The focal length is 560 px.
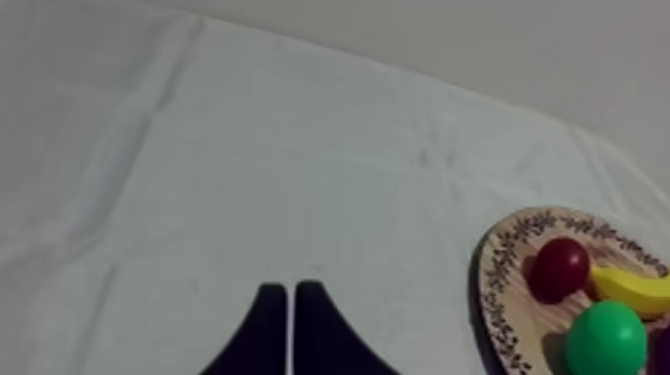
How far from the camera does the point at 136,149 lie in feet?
1.405

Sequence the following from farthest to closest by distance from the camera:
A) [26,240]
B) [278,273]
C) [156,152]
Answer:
[156,152], [278,273], [26,240]

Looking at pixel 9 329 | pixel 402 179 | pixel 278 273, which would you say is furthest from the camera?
pixel 402 179

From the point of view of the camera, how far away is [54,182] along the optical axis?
0.372 metres

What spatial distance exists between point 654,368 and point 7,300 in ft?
1.634

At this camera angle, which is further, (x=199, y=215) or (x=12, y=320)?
(x=199, y=215)

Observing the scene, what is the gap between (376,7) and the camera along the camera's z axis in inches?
25.86

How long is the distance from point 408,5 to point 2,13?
1.575 feet

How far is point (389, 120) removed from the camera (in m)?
0.592

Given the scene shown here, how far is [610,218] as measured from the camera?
606 mm

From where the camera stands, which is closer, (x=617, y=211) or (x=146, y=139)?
(x=146, y=139)

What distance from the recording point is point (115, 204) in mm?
377

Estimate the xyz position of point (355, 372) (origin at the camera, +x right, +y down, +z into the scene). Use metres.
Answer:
(0.003, 0.029, 0.084)

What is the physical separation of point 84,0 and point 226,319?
1.505ft

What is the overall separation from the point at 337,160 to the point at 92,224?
229mm

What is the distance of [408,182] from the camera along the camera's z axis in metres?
0.515

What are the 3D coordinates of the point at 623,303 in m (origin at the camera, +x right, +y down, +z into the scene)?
(0.246, 0.096, 0.420)

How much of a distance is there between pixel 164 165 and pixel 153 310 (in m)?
0.142

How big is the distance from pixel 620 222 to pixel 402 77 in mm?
324

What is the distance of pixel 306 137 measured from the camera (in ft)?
1.695

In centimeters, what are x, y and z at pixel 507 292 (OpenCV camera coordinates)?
(14.0, 8.3, 43.0)

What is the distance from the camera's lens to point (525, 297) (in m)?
0.437

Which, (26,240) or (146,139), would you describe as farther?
(146,139)
